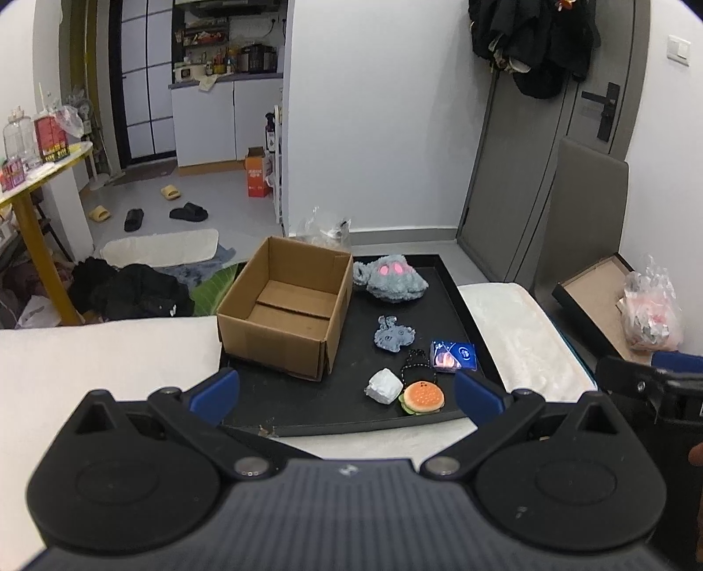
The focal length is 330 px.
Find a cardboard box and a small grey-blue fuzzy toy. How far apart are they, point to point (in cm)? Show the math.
Cardboard box: at (281, 314), depth ~ 54.5 cm
Small grey-blue fuzzy toy: at (391, 336), depth ~ 51.7 cm
Offset in the image plane ~ 18.5 cm
Depth offset = 54.5 - 51.7 = 2.8 cm
Distance = sqrt(offset in the image plane**2 + depth offset**2) = sqrt(18.5**2 + 2.8**2) = 18.7 cm
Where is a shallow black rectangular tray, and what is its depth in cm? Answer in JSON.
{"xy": [279, 403], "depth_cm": 42.7}
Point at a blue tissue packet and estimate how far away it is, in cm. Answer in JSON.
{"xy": [447, 355], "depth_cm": 48.8}
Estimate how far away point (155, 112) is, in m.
2.249
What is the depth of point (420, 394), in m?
0.422
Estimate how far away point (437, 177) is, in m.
1.487
